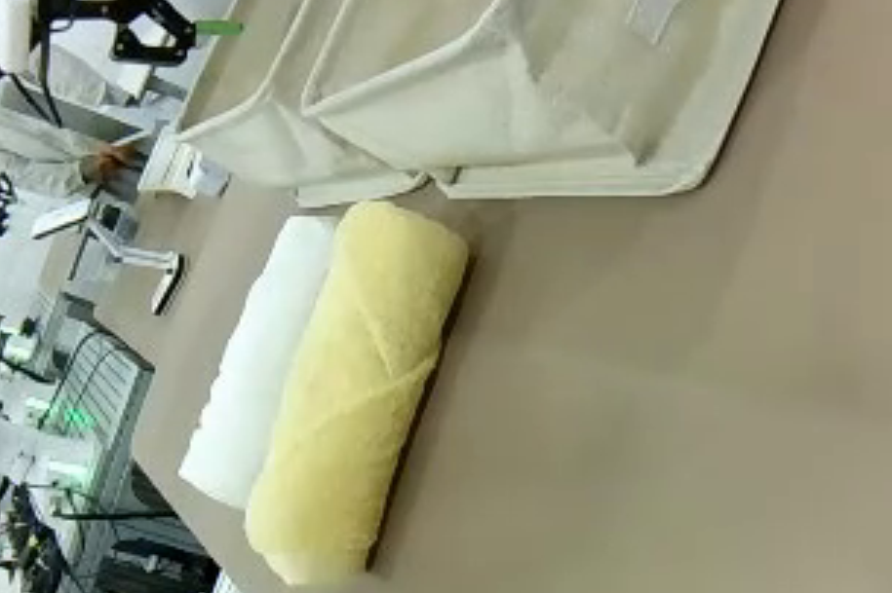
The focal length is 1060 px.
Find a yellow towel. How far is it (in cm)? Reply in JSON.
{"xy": [372, 334], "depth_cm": 59.1}
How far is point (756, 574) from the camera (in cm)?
37.9
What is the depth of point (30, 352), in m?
3.848
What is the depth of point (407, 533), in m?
0.588
